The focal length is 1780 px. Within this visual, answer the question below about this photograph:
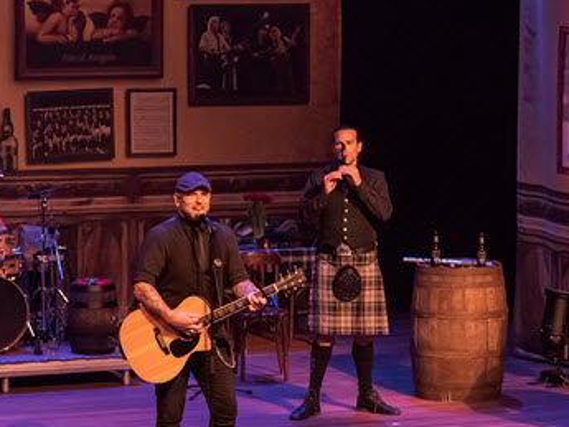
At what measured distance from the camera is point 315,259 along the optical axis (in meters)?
11.8

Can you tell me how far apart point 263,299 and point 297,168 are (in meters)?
6.15

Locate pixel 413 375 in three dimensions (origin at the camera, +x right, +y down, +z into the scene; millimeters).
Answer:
(895, 1126, 12455)

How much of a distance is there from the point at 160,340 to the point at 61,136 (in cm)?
547

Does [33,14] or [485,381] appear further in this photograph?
[33,14]

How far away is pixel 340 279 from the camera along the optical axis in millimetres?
11545

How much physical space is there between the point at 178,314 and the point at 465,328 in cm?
333

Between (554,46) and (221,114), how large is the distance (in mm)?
2892

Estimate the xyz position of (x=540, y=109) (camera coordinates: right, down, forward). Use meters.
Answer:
(1.93, -0.79, 13.53)

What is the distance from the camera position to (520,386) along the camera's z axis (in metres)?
12.6

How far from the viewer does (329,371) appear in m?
13.1

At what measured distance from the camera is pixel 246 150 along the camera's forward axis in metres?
14.7

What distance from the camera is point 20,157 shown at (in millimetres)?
14120

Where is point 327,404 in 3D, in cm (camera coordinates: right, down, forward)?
(29, 128, 1191)

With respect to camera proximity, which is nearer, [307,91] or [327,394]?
[327,394]

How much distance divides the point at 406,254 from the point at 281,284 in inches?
252

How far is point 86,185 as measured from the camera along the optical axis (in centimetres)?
1435

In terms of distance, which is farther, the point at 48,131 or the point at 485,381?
the point at 48,131

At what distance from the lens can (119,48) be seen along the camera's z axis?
14305 mm

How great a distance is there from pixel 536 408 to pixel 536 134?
8.42 feet

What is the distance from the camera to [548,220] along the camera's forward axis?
531 inches
